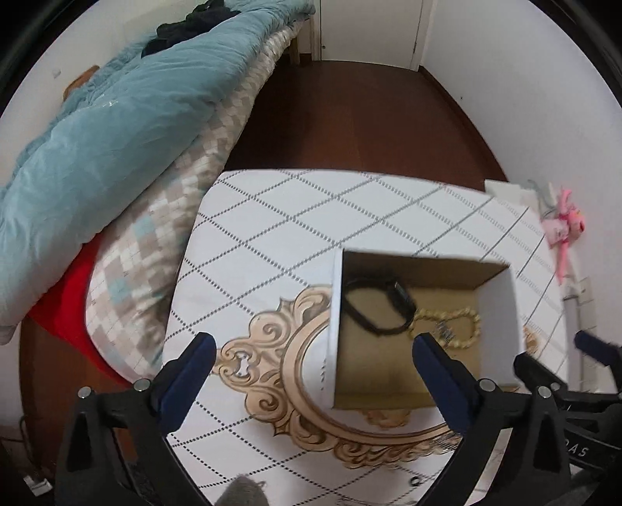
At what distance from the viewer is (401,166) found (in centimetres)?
91.6

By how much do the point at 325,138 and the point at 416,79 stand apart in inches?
49.34

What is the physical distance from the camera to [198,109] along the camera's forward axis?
0.287m

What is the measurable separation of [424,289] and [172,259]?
1.045 feet

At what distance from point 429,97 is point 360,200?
1638 mm

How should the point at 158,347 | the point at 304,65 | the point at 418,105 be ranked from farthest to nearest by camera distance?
the point at 304,65 → the point at 418,105 → the point at 158,347

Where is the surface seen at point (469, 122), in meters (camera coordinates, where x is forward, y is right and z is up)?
(0.995, 0.929, 0.840)

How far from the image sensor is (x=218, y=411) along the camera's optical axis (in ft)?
0.633

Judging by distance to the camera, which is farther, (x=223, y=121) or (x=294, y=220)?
(x=223, y=121)

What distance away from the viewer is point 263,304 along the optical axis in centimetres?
23.8

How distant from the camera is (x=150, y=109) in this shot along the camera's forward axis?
217 millimetres

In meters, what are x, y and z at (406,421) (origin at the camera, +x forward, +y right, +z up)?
(0.186, 0.093, -0.155)

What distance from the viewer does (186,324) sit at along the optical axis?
22.8 centimetres

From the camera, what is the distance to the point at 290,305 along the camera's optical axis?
0.237 meters

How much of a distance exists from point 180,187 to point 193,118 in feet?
0.376

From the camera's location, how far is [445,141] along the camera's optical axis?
1009 millimetres

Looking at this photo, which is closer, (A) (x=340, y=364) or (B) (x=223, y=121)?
(A) (x=340, y=364)

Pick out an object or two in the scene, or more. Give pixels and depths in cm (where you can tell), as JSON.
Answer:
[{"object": "white diamond-patterned tablecloth", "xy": [272, 218], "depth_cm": 27.9}, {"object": "white cardboard box", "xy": [332, 331], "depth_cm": 15.8}, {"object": "teal duvet", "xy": [97, 129]}]
